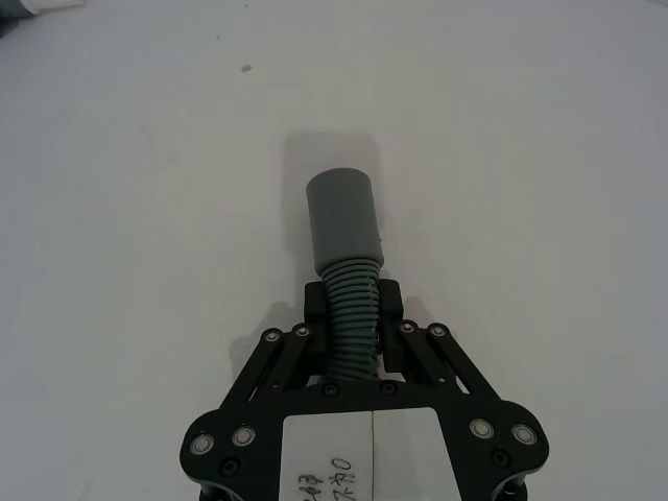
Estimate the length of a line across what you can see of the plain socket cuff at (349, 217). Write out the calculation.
Real span ≈ 2.8 cm
Opposite edges: (310, 223), (374, 214)
Span in the image = sqrt((374 - 310)^2 + (223 - 214)^2) = 65 px
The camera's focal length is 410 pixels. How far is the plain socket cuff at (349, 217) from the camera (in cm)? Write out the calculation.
Depth = focal length * real span / span in the image = 410 * 2.8 / 65 = 17.7 cm
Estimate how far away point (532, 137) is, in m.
0.217
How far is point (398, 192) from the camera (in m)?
0.210
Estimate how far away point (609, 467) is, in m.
0.148
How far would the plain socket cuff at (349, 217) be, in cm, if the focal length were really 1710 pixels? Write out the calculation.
Depth = focal length * real span / span in the image = 1710 * 2.8 / 65 = 73.7 cm
